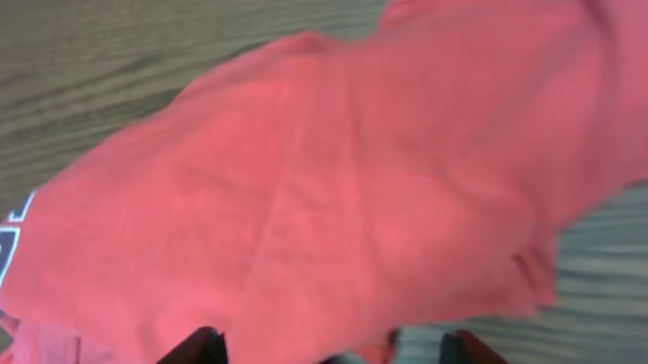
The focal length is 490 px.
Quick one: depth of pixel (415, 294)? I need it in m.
0.223 m
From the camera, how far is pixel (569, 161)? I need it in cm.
22.0 cm
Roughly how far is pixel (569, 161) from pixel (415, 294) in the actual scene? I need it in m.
0.094 m
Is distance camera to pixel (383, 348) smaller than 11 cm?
No
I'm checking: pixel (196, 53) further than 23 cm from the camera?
Yes
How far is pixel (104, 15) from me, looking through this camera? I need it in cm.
31.5 cm
